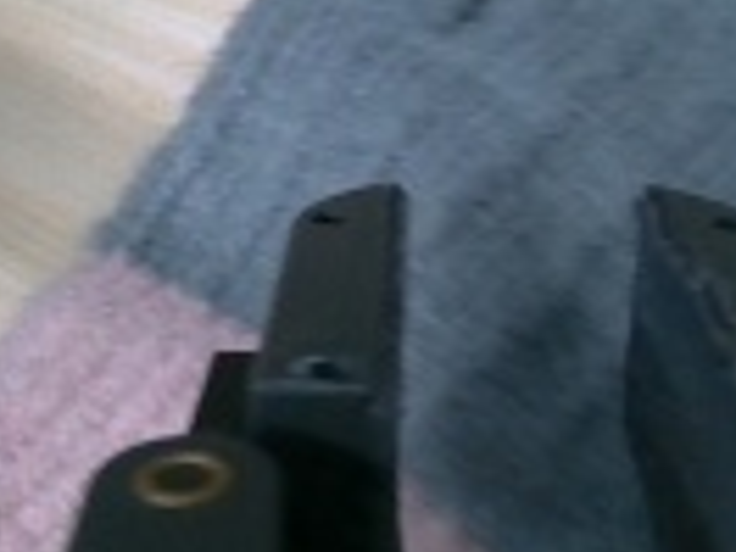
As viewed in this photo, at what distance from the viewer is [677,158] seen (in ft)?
0.438

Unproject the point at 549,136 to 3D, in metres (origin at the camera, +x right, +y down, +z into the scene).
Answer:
(0.020, -0.016, 0.136)

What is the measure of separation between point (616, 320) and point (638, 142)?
23 millimetres

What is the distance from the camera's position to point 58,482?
13.0 centimetres

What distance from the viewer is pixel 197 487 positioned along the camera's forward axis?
0.070 metres

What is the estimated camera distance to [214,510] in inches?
2.64

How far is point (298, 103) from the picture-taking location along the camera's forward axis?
0.151m

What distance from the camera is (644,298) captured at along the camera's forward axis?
99 millimetres

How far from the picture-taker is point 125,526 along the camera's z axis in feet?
0.215

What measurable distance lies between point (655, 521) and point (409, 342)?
1.50 inches

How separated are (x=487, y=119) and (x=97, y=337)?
51 millimetres

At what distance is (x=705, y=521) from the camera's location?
0.081 meters

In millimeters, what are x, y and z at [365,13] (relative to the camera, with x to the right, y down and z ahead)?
(0, -34, 154)

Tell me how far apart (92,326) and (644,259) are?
0.069m

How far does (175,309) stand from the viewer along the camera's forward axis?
0.468 feet

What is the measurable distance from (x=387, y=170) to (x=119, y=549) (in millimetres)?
82

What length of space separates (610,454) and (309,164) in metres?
0.052

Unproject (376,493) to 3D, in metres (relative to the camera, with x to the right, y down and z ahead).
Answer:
(0.001, 0.013, 0.074)
